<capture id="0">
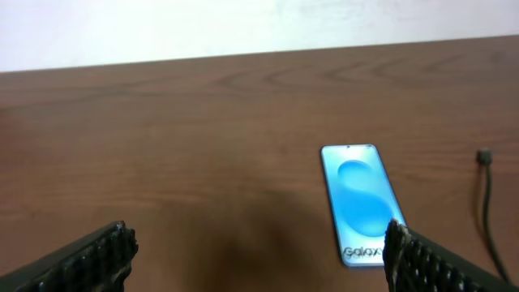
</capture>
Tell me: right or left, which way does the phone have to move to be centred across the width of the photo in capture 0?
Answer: left
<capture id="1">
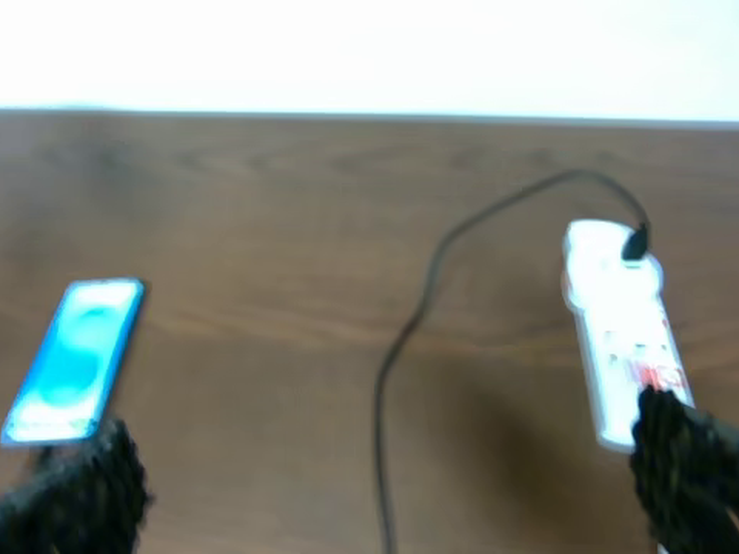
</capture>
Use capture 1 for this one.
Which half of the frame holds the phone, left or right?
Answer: left
